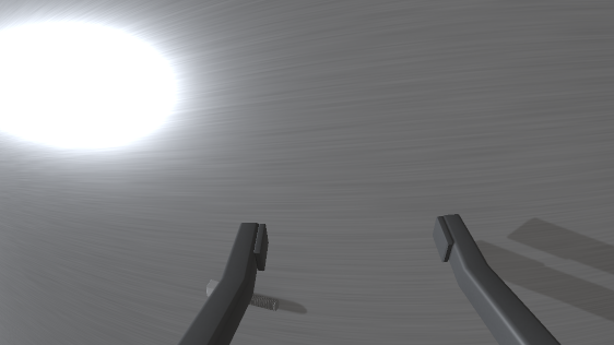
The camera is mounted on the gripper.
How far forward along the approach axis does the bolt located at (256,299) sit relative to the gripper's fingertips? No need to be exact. 12 millimetres
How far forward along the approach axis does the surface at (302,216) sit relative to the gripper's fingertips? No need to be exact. 30 millimetres
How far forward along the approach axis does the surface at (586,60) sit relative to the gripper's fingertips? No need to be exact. 24 millimetres
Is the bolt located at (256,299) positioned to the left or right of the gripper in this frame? left
